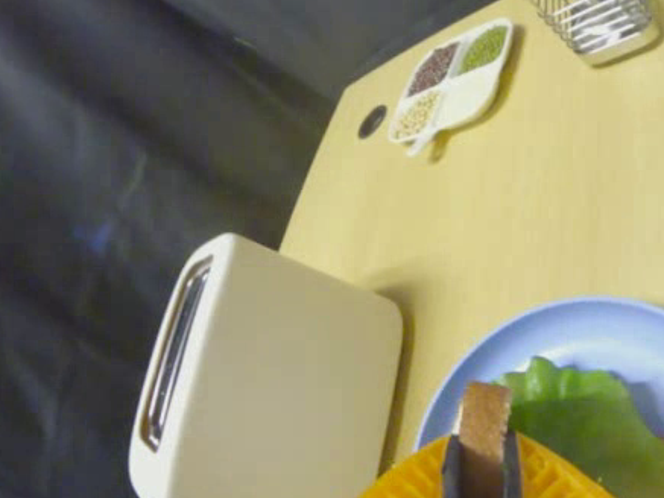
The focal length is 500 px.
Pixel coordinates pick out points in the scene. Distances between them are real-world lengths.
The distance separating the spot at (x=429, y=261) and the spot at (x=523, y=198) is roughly four inches.
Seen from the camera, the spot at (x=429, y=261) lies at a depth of sixteen inches.
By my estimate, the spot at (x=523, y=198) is fourteen inches from the camera.
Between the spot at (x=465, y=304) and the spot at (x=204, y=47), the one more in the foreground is the spot at (x=465, y=304).
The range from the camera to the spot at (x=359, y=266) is twenty inches.
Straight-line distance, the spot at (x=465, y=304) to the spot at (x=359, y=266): seven inches.
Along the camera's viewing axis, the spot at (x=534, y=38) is seventeen inches out.
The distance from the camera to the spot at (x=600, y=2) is eleven inches.
